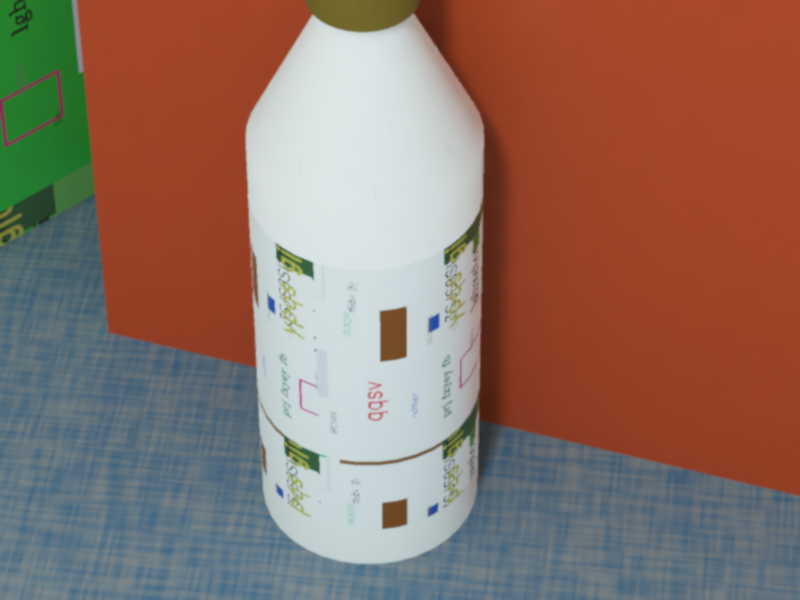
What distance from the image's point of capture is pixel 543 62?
2.844 ft

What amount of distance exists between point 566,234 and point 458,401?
5.7cm

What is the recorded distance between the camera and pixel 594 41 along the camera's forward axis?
856 millimetres

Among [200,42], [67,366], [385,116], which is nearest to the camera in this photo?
[385,116]

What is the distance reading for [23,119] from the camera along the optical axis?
1.002 meters

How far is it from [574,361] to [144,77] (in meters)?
0.152

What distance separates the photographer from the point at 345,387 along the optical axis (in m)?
0.881

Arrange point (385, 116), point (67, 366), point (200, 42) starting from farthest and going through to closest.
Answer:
point (67, 366)
point (200, 42)
point (385, 116)

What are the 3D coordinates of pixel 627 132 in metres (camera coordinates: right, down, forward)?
(0.062, -0.046, 0.874)

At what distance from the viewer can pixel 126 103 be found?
929 millimetres

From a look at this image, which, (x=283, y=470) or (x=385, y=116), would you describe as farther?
(x=283, y=470)

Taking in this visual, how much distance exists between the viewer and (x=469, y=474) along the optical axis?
3.060ft

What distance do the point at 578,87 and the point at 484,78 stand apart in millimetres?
27

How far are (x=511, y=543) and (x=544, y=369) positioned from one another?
0.053 metres

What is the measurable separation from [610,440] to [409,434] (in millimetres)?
88

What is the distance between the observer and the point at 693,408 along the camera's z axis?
940 millimetres

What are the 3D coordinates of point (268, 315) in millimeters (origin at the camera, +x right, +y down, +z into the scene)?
(-36, 4, 881)

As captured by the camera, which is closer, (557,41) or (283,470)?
(557,41)

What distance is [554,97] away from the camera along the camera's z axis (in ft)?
2.868

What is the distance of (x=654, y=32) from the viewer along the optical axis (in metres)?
0.847

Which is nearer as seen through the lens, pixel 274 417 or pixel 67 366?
pixel 274 417

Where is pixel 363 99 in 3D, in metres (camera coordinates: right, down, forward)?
(-0.009, -0.052, 0.824)
